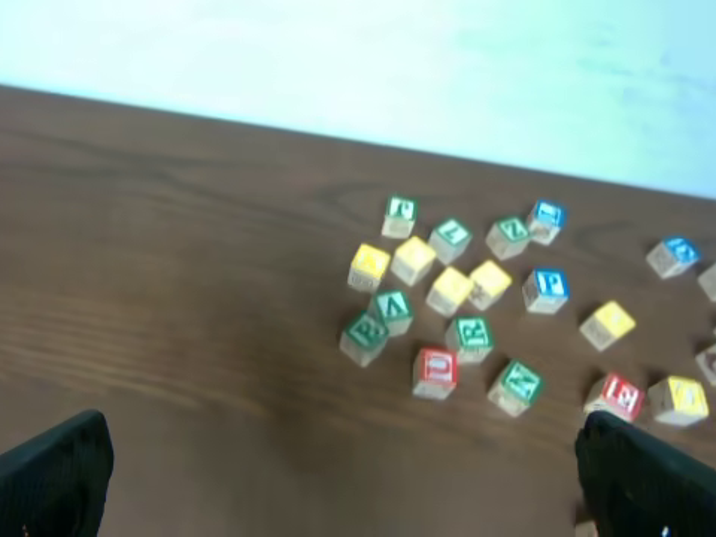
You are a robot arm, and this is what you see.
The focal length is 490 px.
Of point (252, 291) and point (30, 461), the one farther from the camera is point (252, 291).
Along the camera's viewing axis, point (457, 325) is seventeen inches out.
The camera is separated from point (296, 33) by twenty inches.
Measured from the camera, point (703, 425) is seventeen inches away.
Seen from the camera, of point (273, 367) and point (384, 242) the further one is point (384, 242).
The distance of point (703, 425) from point (30, 461) is about twenty-one inches.
